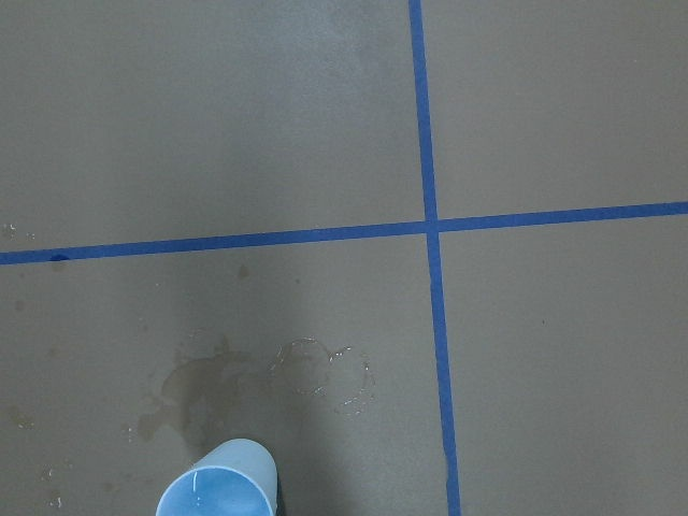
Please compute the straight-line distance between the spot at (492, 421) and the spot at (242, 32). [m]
approx. 0.38 m

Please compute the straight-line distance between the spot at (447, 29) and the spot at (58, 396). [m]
approx. 0.43 m

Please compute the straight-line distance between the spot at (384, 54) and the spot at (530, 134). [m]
approx. 0.14 m

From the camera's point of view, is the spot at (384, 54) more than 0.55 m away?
no

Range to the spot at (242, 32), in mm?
approx. 405 mm

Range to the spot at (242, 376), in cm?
approx. 40 cm

